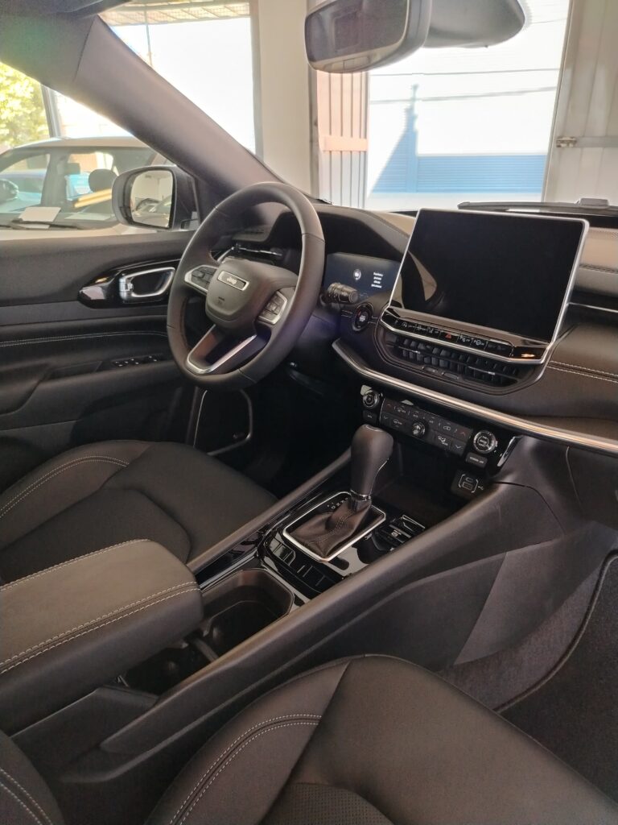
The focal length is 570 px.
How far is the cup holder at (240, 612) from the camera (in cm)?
67.2
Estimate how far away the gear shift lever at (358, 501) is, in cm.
75.2
